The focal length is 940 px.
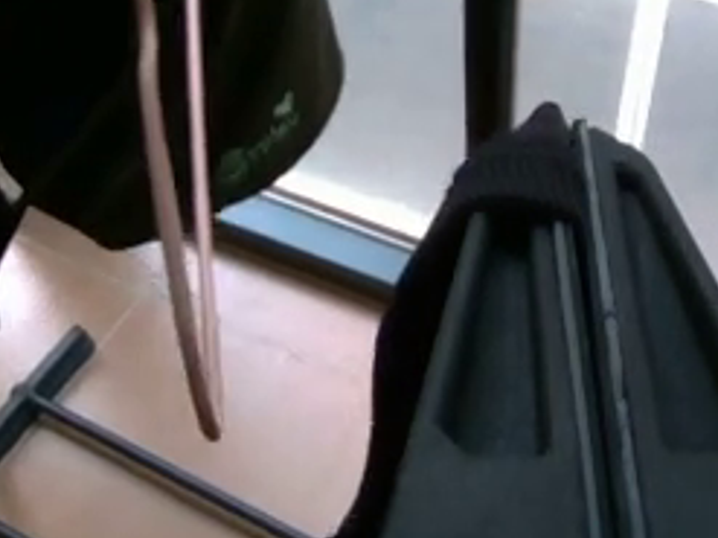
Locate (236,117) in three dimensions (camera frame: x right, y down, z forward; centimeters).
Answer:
(-8.9, -11.5, 73.1)

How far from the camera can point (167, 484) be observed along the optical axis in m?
1.32

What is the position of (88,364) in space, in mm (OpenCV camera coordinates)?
(-378, 135, 1430)

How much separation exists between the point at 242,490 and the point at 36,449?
30.0 cm

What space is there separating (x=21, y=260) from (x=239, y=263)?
0.34m

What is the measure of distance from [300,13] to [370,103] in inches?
27.47

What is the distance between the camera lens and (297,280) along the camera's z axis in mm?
1450

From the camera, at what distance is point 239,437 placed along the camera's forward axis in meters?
1.33

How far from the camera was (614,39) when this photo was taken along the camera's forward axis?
41.78 inches

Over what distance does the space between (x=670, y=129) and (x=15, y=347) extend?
3.226 ft

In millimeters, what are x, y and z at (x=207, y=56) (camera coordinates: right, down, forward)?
(-102, -149, 671)

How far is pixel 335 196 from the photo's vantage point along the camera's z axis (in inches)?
58.95

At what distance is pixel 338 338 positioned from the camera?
138.7 centimetres

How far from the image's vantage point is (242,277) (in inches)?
57.76

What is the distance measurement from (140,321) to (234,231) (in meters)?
0.19

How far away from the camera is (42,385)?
139.5 centimetres

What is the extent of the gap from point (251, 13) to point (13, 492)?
0.91m

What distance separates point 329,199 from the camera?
1502 mm
